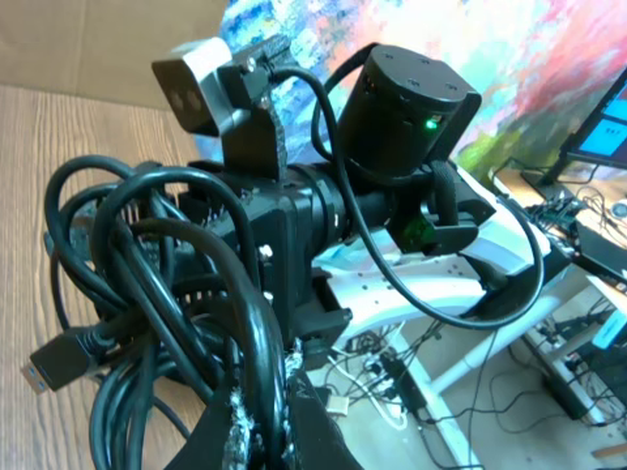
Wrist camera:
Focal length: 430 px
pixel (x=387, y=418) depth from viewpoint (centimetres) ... 160
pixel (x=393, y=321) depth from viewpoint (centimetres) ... 45
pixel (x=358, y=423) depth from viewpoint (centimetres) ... 152
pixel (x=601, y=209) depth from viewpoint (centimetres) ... 147
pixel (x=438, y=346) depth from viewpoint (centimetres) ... 189
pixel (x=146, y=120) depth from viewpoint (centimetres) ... 75
